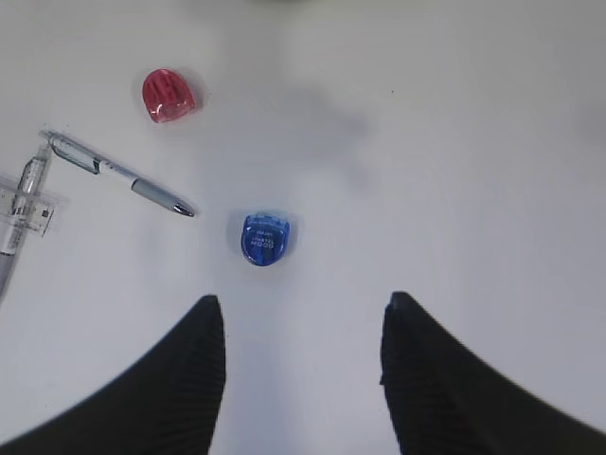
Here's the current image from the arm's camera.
In this photo, of the spot at pixel (173, 438) and the spot at pixel (296, 253), the one closer to the camera is the spot at pixel (173, 438).
A string stretched from the spot at pixel (251, 171) to the desk seen at (473, 142) would measure 18.6 cm.
Seen from the camera, the spot at pixel (498, 125) lies at a depth of 38.3 cm.
The direct distance between the spot at pixel (105, 190) and the spot at pixel (76, 362) works out to 14.6 cm.
In this image, the depth of the desk seen at (473, 142) is roughly 38.3 cm.
Seen from the camera, the spot at pixel (101, 156) lies at a depth of 40.0 cm.
The distance from the camera to the spot at pixel (251, 171) is 39.3 cm.
